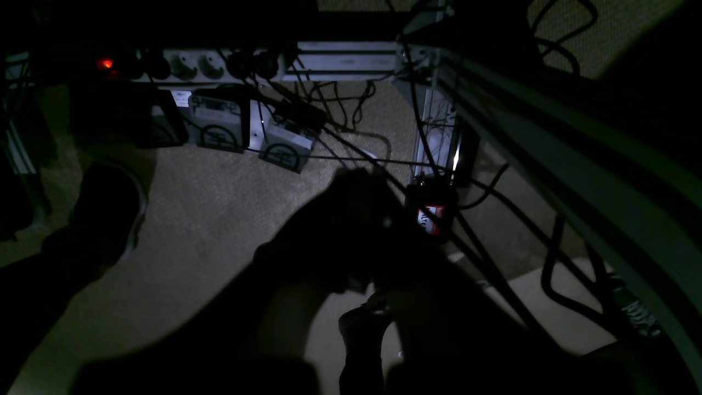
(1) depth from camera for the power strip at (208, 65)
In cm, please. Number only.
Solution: 45.2
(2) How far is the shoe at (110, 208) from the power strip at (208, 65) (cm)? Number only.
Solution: 42.1
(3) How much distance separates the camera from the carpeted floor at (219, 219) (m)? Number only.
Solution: 0.721
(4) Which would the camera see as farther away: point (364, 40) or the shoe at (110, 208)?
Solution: shoe at (110, 208)
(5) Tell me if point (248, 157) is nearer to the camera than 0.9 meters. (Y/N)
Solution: Y
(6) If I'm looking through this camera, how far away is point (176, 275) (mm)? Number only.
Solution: 835
